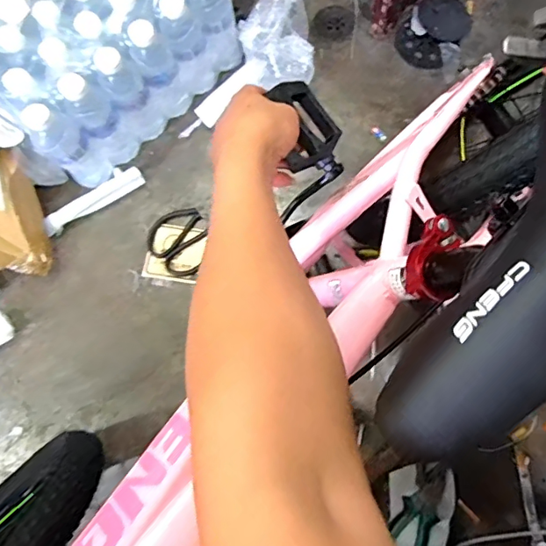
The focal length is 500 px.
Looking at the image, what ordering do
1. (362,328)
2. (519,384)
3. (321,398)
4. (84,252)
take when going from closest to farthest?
(519,384), (321,398), (362,328), (84,252)

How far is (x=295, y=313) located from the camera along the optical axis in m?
0.278

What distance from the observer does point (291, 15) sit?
2.842 ft

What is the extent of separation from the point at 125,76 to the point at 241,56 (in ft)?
0.811

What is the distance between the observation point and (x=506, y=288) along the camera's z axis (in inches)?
8.25

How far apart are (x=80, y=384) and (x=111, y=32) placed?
0.536 meters

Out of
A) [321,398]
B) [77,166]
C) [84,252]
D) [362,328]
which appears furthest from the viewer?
[84,252]

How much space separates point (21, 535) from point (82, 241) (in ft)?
1.657

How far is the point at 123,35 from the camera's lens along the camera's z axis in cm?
69.8

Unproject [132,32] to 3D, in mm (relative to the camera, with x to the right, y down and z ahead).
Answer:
(-196, -336, 694)

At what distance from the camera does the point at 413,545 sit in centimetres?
70.5

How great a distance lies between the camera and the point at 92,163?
81.6 centimetres

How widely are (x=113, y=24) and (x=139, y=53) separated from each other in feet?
0.166

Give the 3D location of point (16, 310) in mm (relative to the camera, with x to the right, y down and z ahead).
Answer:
(-417, 58, 852)

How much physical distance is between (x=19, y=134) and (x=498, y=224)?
756mm

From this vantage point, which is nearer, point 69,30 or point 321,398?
point 321,398

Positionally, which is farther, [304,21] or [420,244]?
[304,21]

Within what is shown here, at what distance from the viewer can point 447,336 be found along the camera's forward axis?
211mm

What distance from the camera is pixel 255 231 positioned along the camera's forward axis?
0.308 meters

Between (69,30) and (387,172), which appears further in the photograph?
(69,30)

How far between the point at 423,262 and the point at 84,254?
2.231ft

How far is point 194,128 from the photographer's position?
0.886 m

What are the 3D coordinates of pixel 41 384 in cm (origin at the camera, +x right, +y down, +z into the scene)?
(-36.4, 17.4, 83.2)
